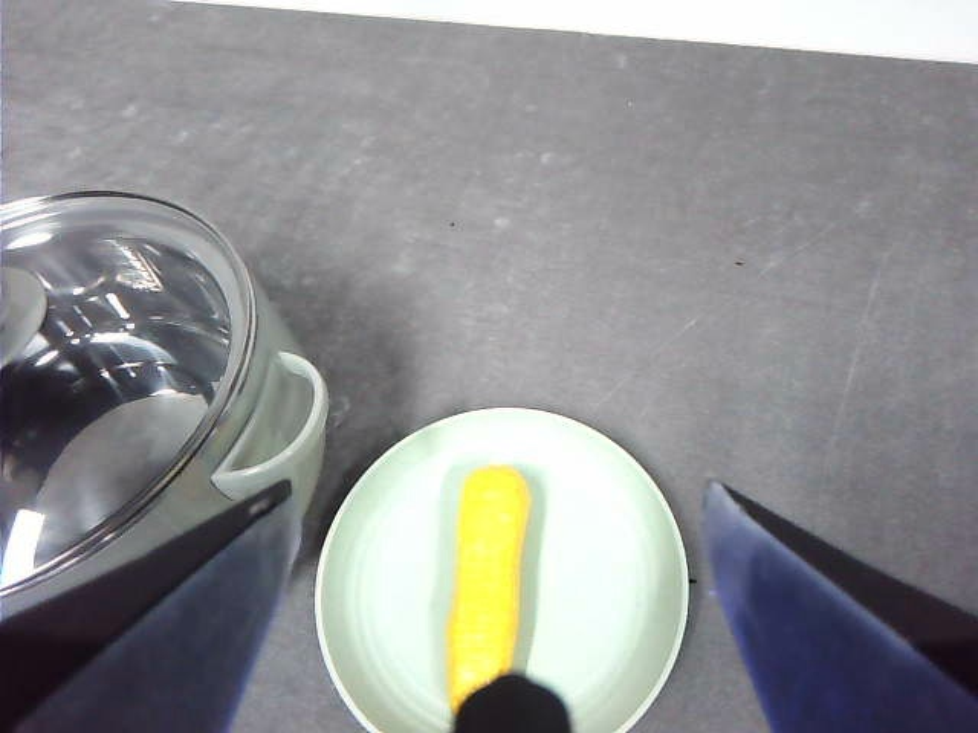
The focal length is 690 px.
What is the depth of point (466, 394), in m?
0.470
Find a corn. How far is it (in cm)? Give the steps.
Location: (494, 510)
Endpoints: (455, 586), (518, 592)
Span in the image = sqrt((518 - 455)^2 + (592 - 586)^2) = 63 px
Actual span ≈ 3.3 cm
Distance from the camera = focal length * actual span / span in the image = 690 * 3.3 / 63 = 36.1 cm
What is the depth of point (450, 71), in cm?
68.9
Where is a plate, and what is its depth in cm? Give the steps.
Location: (605, 576)
Endpoints: (318, 570), (686, 570)
Span in the image = 686 - 318 = 368 px
Actual span ≈ 20.1 cm
Distance from the camera = focal length * actual span / span in the image = 690 * 20.1 / 368 = 37.7 cm
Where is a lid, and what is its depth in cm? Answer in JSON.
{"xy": [127, 297], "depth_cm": 42.8}
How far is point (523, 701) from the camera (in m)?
0.107
